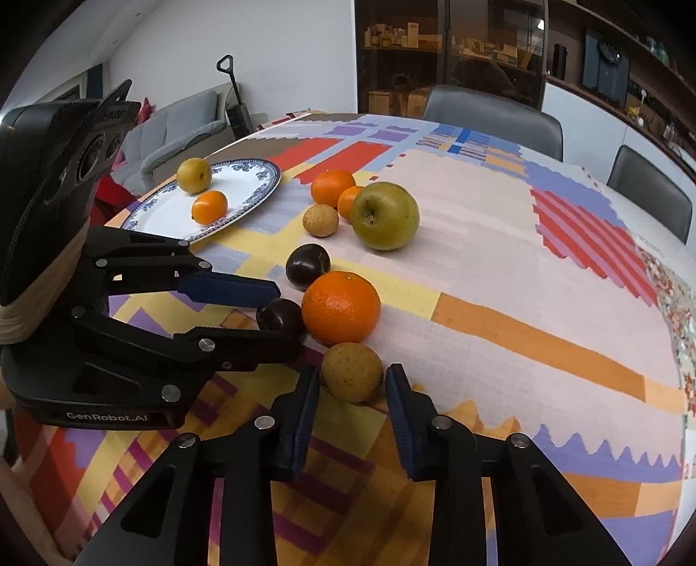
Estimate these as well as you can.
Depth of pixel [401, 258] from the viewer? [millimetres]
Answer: 191
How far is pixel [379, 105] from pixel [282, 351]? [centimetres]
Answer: 140.6
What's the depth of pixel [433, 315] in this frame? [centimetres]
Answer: 15.7
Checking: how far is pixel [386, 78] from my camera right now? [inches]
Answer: 38.9
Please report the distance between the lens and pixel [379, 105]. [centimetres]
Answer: 109.0
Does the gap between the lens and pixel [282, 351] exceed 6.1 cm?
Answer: Yes
